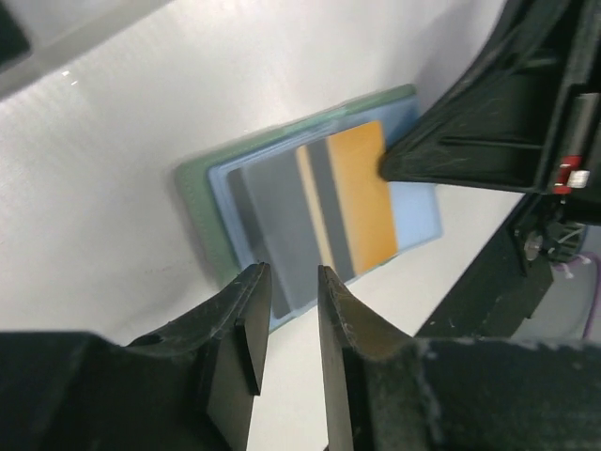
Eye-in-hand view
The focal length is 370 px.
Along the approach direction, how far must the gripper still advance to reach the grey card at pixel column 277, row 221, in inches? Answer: 1.5
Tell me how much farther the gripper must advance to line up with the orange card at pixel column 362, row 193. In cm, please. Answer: 6.7
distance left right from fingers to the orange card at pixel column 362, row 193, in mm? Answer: right: 36
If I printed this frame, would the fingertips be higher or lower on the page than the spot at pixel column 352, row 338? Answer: higher
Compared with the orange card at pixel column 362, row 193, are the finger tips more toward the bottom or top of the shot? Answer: bottom
